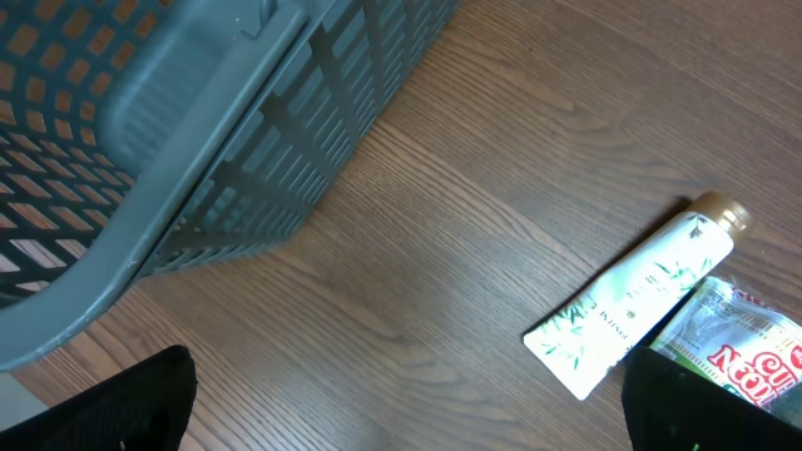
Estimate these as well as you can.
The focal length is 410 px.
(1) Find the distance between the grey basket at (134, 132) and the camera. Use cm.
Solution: ~40.1 centimetres.
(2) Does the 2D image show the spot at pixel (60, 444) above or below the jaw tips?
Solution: Below.
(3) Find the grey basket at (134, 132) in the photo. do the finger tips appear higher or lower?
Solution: Lower.
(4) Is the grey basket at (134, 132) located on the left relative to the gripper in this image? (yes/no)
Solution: Yes.
